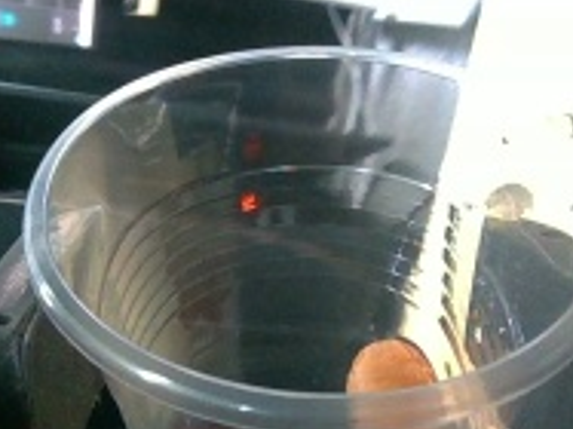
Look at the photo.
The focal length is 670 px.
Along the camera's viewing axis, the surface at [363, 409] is 6 cm out.
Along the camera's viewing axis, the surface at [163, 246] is 13 cm out.
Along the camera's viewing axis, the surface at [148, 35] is 200 cm out.
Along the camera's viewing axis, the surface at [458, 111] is 11 cm out.
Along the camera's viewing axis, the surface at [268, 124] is 13 cm out.
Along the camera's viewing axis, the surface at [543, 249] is 9 cm out.
